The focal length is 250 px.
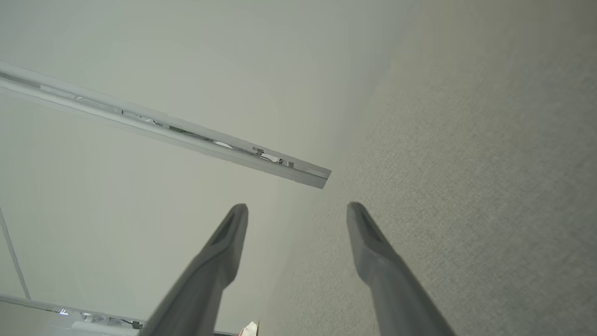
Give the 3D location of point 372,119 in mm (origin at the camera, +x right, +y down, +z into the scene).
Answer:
(107, -70, 363)

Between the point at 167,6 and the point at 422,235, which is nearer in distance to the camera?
the point at 422,235

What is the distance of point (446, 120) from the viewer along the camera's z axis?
211mm

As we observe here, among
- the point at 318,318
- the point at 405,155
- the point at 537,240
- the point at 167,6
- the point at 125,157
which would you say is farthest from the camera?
the point at 125,157

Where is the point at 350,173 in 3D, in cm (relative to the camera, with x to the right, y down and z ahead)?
(7.7, 0.9, 36.0)

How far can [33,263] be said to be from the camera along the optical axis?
0.883 m

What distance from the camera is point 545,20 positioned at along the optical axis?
0.516ft

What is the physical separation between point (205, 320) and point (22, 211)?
46.55 inches

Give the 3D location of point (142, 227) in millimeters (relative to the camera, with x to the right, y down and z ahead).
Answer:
(-555, 211, 832)

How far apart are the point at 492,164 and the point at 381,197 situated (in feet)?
0.379

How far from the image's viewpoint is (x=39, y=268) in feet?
2.942

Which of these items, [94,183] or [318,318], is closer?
[318,318]

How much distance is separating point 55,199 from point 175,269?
46.6 centimetres

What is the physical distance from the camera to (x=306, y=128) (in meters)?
0.709

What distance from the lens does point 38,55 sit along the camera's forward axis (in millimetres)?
592

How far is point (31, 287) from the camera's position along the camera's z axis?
3.100 ft

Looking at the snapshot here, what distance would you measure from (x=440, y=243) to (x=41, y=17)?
2.973ft

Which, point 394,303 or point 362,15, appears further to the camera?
point 362,15

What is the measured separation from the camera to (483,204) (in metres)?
0.152

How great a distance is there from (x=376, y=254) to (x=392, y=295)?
0.046 feet

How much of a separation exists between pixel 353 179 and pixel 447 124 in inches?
5.96

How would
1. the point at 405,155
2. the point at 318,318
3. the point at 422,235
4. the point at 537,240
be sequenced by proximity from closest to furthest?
the point at 537,240 → the point at 422,235 → the point at 405,155 → the point at 318,318

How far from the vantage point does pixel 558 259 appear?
0.107m
